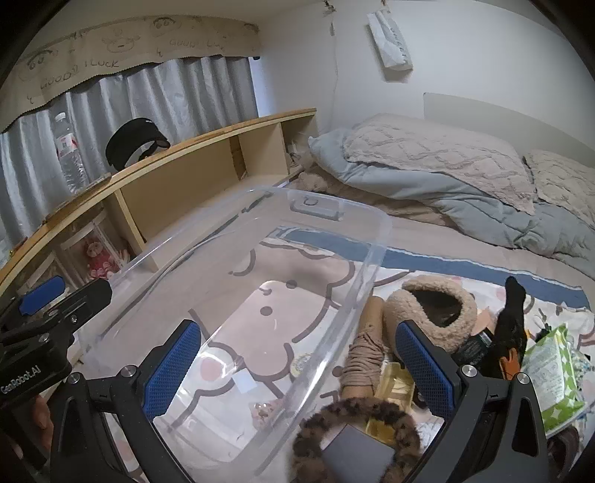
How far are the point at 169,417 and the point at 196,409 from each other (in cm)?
5.3

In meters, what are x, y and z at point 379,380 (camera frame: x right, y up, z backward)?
(0.112, -0.175, -0.273)

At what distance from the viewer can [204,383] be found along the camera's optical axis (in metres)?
0.310

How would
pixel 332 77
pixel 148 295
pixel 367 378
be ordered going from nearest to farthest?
pixel 367 378, pixel 148 295, pixel 332 77

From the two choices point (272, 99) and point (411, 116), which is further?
point (272, 99)

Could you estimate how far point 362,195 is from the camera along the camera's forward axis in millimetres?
724

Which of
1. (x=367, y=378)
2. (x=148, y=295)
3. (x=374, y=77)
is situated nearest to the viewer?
(x=367, y=378)

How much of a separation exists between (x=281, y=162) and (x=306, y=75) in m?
0.548

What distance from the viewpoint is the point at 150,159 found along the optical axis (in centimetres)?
44.8

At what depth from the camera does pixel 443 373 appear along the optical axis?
0.064 meters

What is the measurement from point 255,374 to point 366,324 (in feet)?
0.645

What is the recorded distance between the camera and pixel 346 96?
92.5 centimetres

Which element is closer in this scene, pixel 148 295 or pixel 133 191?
pixel 148 295

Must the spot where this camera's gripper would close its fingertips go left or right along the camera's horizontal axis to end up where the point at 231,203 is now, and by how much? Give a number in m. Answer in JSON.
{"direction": "left", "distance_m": 0.116}

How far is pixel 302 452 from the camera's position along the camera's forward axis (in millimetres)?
176

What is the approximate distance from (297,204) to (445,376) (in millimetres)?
355

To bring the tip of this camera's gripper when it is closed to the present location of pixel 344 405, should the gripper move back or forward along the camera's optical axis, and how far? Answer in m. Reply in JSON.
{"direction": "forward", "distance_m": 0.104}

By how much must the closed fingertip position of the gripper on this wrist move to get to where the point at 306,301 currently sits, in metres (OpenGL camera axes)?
(0.014, -0.056, -0.327)

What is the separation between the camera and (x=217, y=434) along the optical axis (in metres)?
0.242

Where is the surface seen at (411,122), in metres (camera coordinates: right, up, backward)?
(0.435, 0.516, -0.702)

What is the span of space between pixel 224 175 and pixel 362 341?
0.944 meters

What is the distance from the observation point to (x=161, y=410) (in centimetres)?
6.0

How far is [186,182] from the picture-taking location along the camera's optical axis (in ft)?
2.674

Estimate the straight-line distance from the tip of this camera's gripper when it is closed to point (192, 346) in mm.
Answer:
63

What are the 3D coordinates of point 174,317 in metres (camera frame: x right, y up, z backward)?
(-0.273, -0.136, -0.436)

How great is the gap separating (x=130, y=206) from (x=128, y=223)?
0.275 metres

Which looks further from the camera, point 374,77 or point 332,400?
point 374,77
